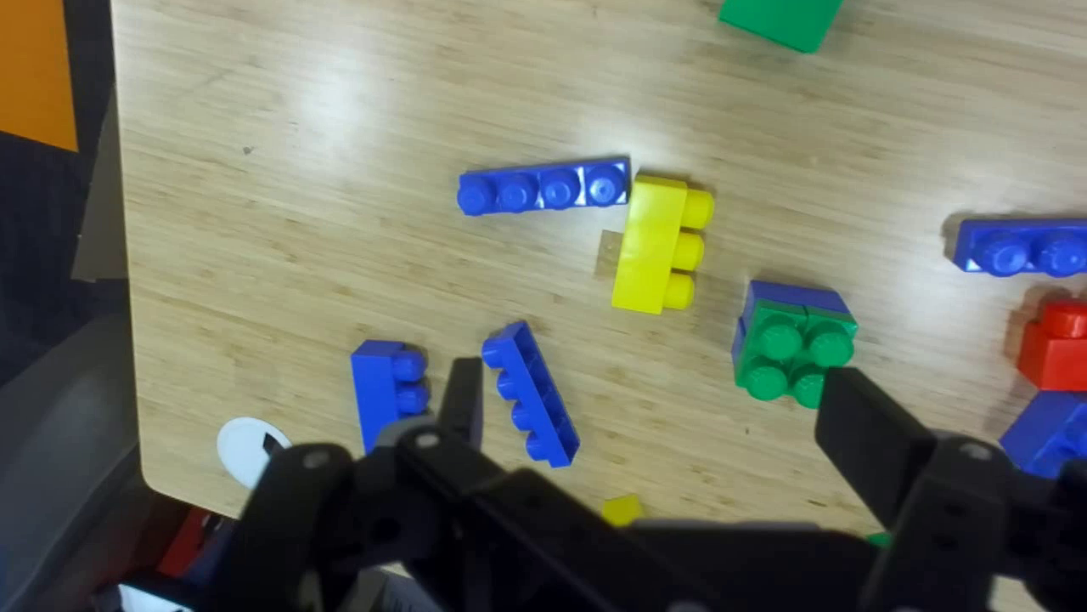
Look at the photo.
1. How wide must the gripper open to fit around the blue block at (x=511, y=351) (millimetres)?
41mm
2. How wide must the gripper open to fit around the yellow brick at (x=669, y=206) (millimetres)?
57mm
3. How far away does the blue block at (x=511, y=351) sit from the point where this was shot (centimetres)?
51.4cm
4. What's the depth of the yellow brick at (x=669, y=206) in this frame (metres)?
0.440m
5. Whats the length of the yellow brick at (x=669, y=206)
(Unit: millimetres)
100mm
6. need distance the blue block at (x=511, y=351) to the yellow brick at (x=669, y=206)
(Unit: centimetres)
17.4cm
